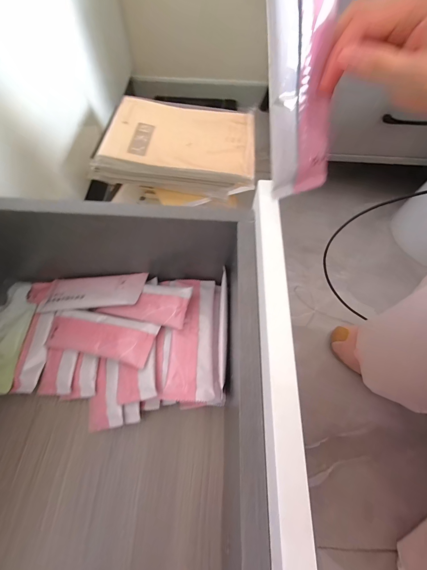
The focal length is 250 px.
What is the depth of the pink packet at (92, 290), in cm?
35.5
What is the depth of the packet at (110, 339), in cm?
32.8
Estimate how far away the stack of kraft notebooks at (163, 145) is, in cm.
46.5
